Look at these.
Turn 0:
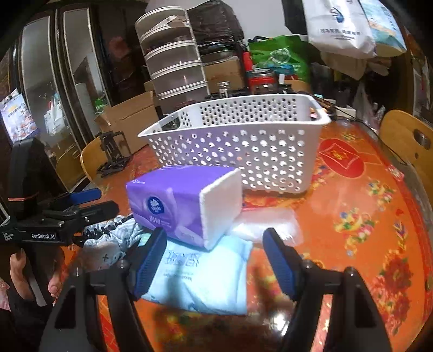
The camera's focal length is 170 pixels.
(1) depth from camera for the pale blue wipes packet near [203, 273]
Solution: Around 14.5 centimetres.
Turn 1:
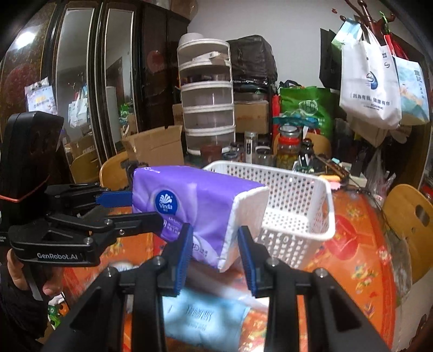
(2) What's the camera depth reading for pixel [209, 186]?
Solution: Close to 12.4 centimetres.
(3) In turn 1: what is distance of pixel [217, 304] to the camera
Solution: The camera is 20.7 centimetres from pixel [217, 304].
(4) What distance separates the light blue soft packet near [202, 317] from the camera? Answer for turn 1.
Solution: Approximately 18.5 centimetres.
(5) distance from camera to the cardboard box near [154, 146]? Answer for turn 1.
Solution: Close to 59.1 centimetres.
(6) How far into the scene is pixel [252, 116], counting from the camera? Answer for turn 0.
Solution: Close to 37.0 centimetres.
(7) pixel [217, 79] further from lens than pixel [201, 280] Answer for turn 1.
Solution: yes
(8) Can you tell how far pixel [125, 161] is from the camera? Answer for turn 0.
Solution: 50.8 centimetres.
